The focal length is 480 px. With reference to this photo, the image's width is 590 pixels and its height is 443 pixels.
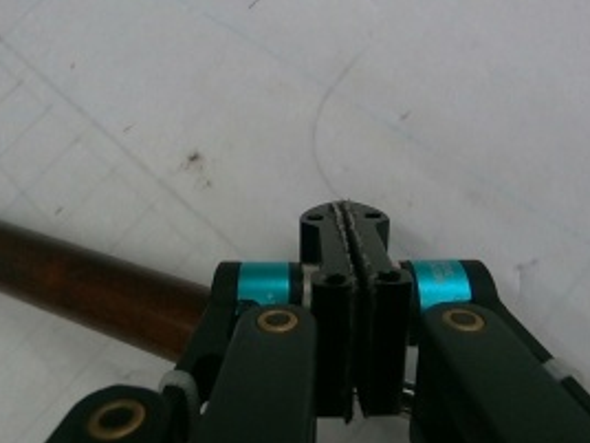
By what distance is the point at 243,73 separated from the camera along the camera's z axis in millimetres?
140

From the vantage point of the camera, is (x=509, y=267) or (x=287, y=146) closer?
(x=509, y=267)

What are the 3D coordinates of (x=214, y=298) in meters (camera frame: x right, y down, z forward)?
(-0.014, 0.013, 0.081)

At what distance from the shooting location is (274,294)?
0.08 meters

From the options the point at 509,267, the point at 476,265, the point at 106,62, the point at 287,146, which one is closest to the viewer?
the point at 476,265

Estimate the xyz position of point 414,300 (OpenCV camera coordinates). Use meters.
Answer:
(0.019, 0.013, 0.077)

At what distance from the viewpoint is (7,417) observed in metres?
0.12

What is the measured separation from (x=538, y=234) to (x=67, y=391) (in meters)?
0.12

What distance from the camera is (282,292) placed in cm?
8.1

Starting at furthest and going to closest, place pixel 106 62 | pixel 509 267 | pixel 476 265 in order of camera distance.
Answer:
pixel 106 62, pixel 509 267, pixel 476 265

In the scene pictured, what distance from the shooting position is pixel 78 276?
0.11 metres

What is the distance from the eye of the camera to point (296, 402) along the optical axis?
53 mm

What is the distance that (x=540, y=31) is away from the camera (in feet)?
0.40

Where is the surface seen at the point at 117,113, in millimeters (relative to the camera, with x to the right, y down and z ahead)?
(-55, -33, 147)

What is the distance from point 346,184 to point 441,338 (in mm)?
60

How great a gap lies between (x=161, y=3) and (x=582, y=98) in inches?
5.12

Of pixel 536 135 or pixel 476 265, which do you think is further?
pixel 536 135

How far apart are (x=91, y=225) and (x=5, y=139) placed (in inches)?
2.04

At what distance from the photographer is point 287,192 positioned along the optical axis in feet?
0.40

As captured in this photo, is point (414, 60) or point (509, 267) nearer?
point (509, 267)

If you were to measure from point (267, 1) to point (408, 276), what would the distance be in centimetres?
11.0

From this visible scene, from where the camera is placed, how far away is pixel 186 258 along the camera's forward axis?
121 mm

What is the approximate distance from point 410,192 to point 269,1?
0.260 ft
